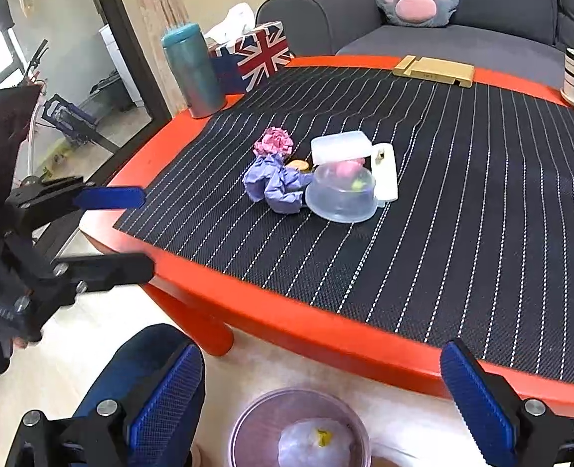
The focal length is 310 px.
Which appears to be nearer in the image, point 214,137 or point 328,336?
point 328,336

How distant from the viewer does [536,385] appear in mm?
122

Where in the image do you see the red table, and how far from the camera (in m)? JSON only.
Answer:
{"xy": [419, 351], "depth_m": 0.163}

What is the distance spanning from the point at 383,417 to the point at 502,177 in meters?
0.51

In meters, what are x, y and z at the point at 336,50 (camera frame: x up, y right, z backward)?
(0.488, 0.117, -0.702)

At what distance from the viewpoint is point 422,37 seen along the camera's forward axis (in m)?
0.68

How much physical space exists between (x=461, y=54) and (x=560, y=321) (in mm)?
678

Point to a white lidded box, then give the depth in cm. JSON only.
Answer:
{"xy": [342, 147], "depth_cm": 27.7}

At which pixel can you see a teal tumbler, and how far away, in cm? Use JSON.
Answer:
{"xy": [192, 69], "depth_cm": 41.4}

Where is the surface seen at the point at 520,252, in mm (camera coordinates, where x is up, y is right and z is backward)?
(-11, 176, -184)

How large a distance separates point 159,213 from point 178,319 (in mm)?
324

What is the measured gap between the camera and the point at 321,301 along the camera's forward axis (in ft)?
0.67

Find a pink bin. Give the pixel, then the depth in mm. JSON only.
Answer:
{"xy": [247, 428], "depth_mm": 412}

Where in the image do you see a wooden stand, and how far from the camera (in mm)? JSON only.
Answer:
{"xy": [436, 70], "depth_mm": 386}

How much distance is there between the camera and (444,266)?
0.645ft

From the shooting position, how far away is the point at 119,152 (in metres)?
1.42

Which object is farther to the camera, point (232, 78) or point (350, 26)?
point (350, 26)

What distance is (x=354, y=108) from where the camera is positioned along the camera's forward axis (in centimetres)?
37.0

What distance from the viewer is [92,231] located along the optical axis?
352 mm

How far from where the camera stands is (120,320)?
0.89 m

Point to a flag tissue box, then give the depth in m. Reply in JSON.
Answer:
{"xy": [259, 54], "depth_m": 0.490}

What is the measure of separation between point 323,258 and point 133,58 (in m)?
1.67

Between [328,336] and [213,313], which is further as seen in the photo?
[213,313]
